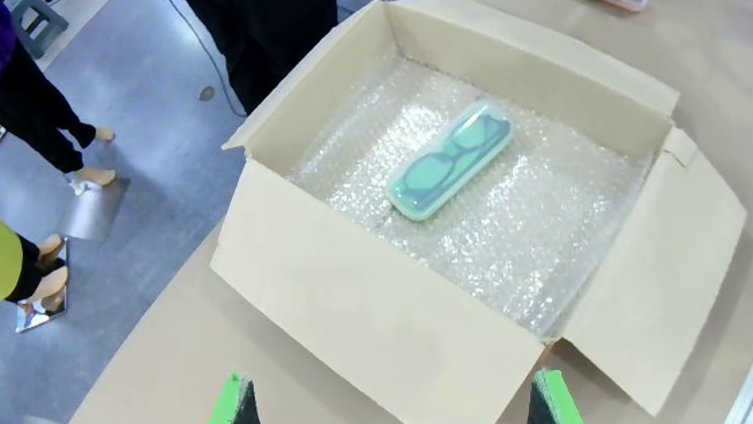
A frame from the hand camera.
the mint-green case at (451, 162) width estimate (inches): 2.2
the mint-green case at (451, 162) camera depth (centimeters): 51.7
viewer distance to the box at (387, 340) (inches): 16.3
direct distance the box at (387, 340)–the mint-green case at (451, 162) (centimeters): 21.3
